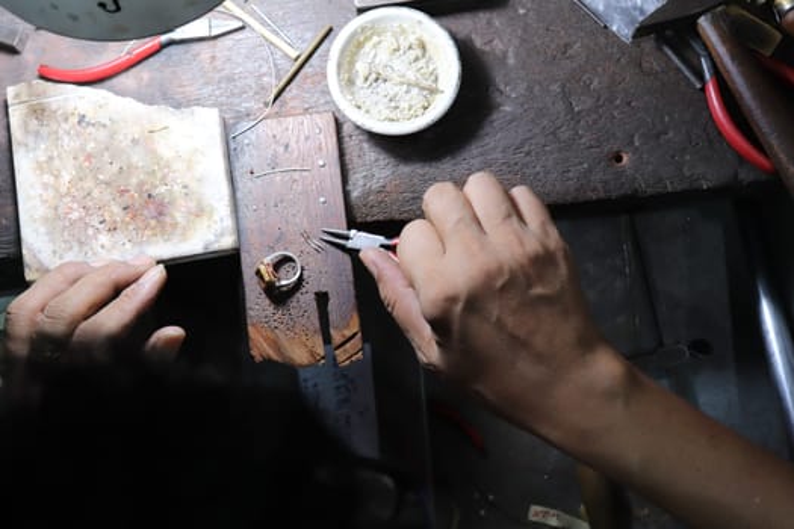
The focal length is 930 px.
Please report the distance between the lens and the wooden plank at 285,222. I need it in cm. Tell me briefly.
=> The wooden plank at 285,222 sits about 61.2 centimetres away.
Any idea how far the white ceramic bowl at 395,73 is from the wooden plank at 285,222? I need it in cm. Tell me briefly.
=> 12.2 centimetres or so.
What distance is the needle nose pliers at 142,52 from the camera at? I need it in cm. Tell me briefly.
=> 64.1 centimetres from the camera.
